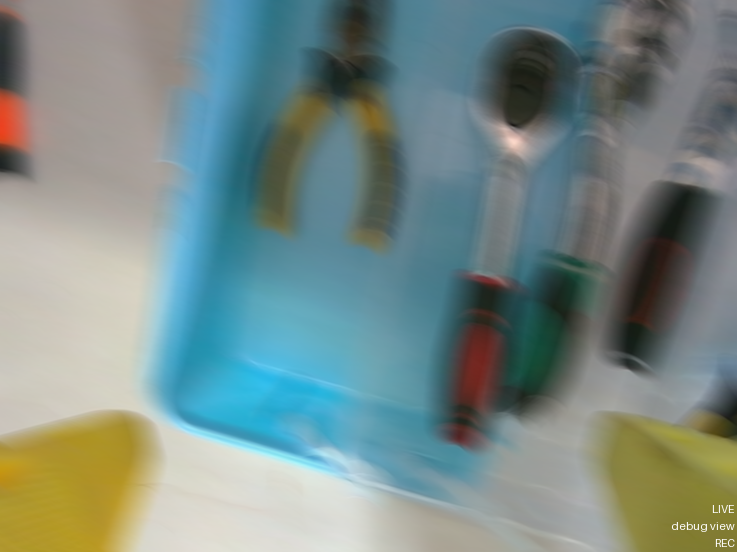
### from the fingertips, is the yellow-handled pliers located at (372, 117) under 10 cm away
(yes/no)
No.

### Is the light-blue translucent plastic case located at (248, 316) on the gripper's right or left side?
left

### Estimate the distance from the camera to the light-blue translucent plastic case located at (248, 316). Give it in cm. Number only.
26.9

